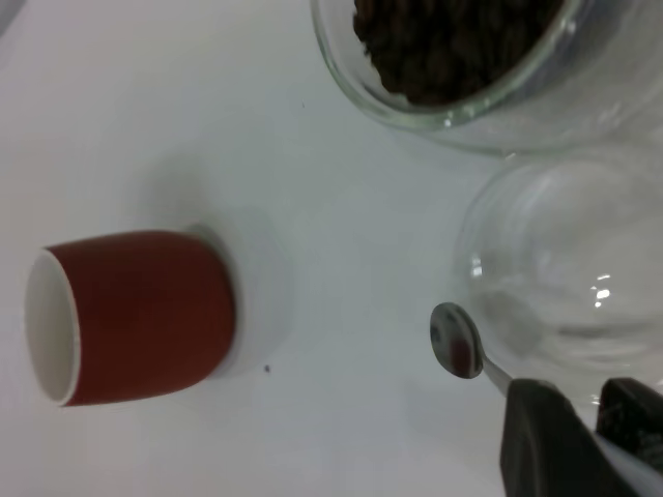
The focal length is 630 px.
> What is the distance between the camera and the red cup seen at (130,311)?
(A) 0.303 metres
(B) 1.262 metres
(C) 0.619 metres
(A) 0.303 metres
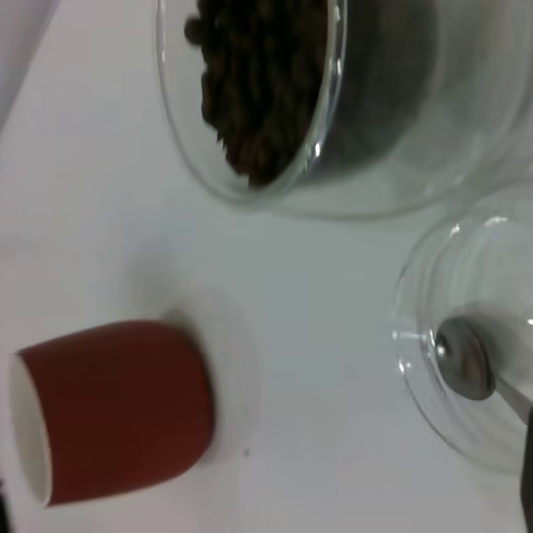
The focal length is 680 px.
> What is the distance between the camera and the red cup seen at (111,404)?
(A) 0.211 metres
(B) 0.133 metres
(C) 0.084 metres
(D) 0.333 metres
(D) 0.333 metres
